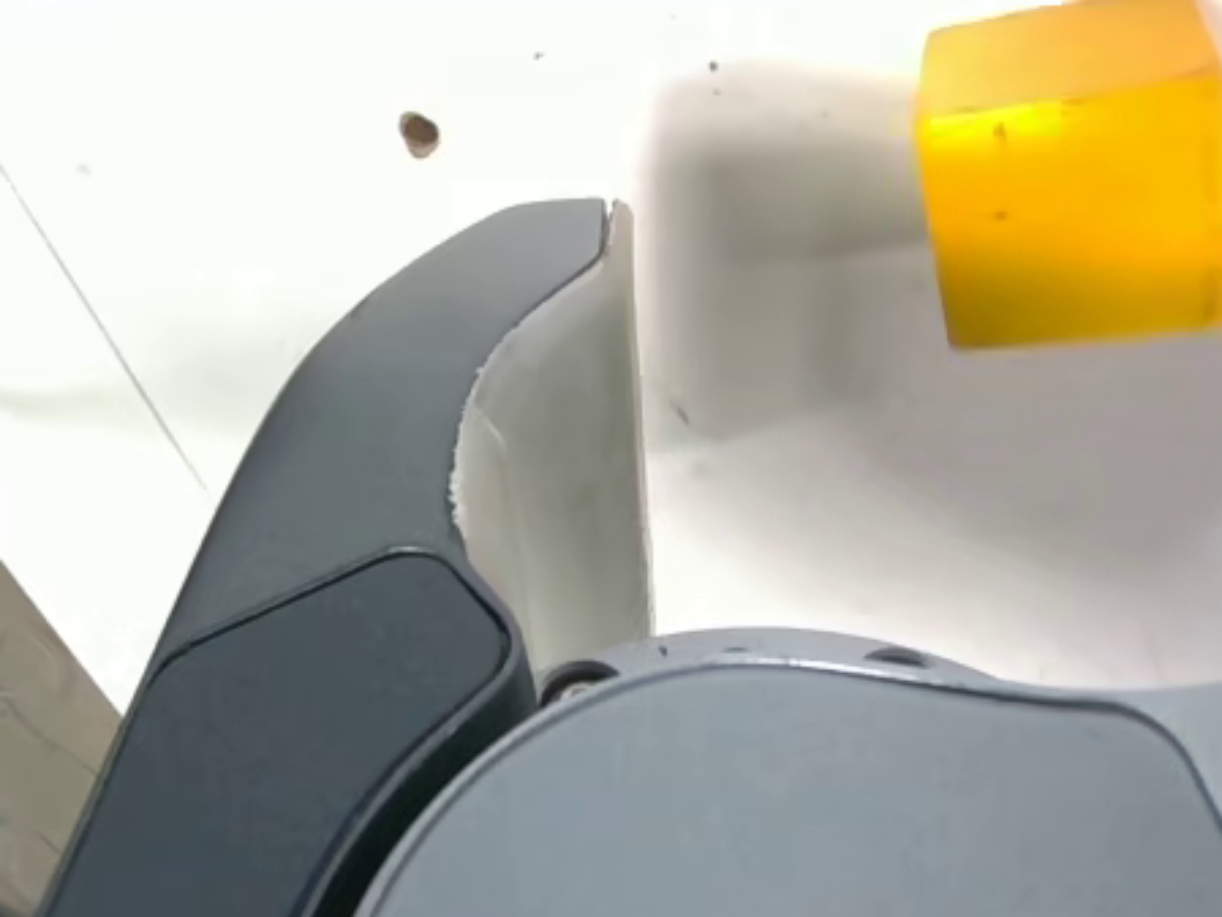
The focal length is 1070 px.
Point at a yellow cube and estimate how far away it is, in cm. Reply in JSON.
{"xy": [1079, 167], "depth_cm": 15.0}
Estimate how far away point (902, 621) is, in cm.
26.3
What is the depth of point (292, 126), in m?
0.233
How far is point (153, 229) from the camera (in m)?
0.261
